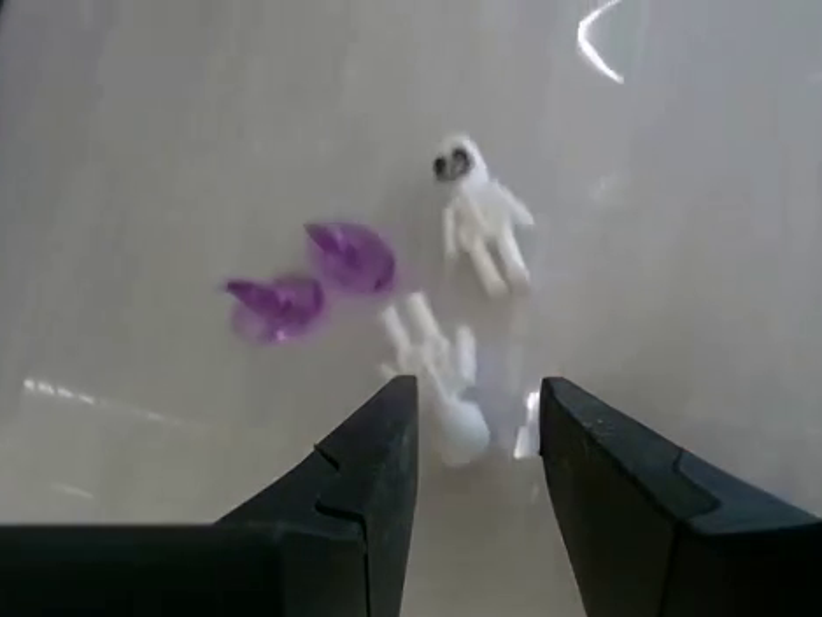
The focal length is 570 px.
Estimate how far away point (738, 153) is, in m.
0.115
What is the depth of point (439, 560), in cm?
11.3
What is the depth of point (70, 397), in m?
0.146
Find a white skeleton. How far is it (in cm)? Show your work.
Position in the image: (486, 211)
Endpoints: (476, 144), (497, 295)
Apparent span = √((497 - 476)² + (295 - 144)²) = 152 px
Real span ≈ 3.4 cm
Depth = focal length × real span / apparent span = 570 × 3.4 / 152 = 12.8 cm
